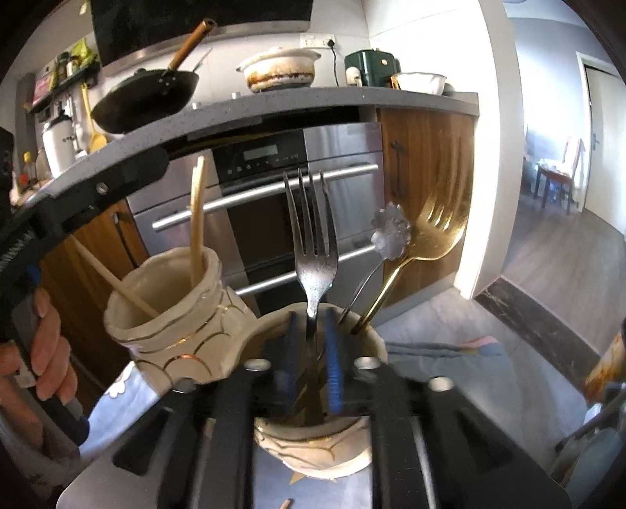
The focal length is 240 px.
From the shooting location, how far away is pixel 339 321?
11.8cm

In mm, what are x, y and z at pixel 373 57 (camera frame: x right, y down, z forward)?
(244, -820, 703)

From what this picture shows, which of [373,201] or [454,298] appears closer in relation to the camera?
[373,201]

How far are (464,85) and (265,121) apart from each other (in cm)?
70.3

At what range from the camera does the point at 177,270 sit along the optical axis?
0.488 ft

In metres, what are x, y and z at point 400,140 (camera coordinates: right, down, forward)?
(0.226, -0.307, 0.543)

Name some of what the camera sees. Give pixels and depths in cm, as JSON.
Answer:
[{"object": "blue cloth", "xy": [450, 352], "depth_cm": 20.3}, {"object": "wok", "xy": [144, 98], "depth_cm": 39.2}, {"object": "white pot", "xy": [279, 69], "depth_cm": 52.1}, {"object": "flower-headed spoon", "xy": [391, 231], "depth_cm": 11.0}, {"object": "gold fork", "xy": [438, 231], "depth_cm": 9.8}, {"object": "silver fork", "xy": [316, 269], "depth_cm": 11.8}]

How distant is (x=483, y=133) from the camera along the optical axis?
0.585 metres

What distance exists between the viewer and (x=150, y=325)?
0.287 feet

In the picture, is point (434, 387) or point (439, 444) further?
point (434, 387)

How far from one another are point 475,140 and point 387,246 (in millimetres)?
852

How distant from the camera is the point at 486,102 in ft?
1.661

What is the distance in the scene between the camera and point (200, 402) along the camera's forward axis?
6.2 cm

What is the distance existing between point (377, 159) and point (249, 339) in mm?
543

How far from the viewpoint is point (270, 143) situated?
44.3 cm

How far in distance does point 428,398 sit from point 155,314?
163 mm

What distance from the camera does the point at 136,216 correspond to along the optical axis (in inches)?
15.39

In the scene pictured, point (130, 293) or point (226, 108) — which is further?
point (226, 108)
